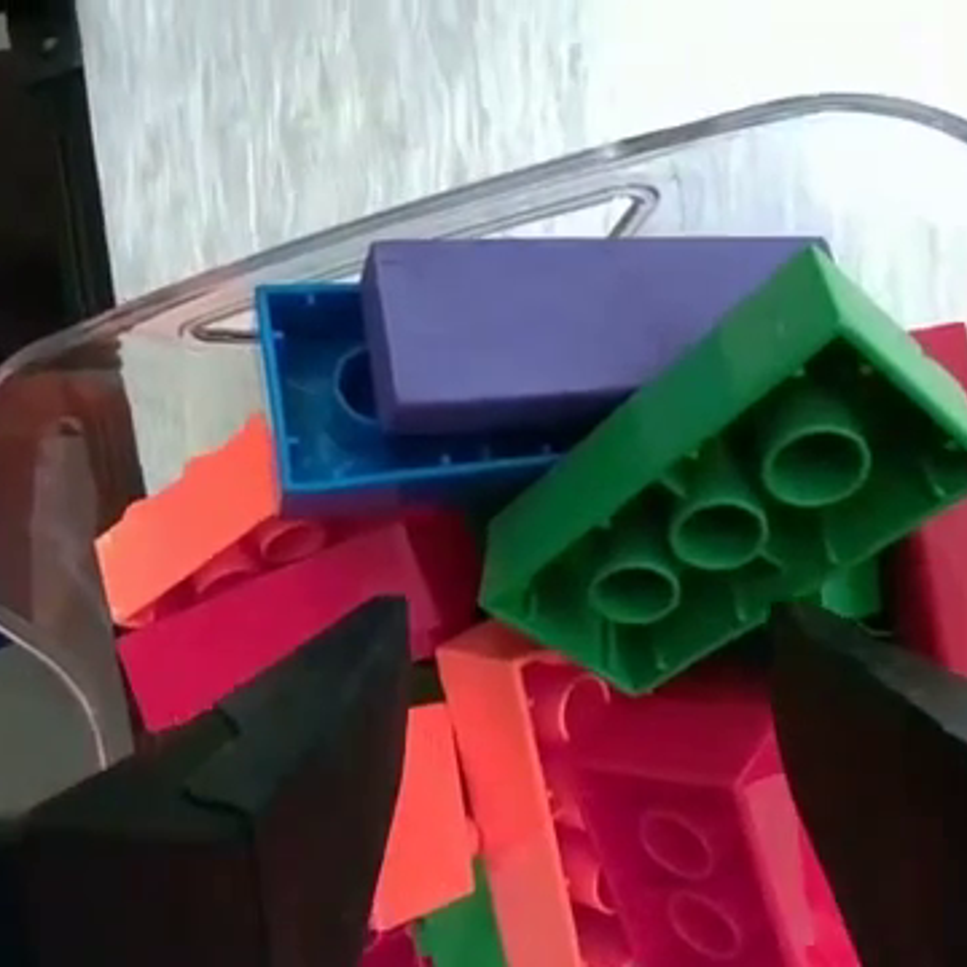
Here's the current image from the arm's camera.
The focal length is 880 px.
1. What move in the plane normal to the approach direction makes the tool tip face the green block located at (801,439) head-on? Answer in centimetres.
2.5 centimeters to the right and 2.4 centimeters up should do it.
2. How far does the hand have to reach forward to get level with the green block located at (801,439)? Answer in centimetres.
I'd say 0.6 centimeters.
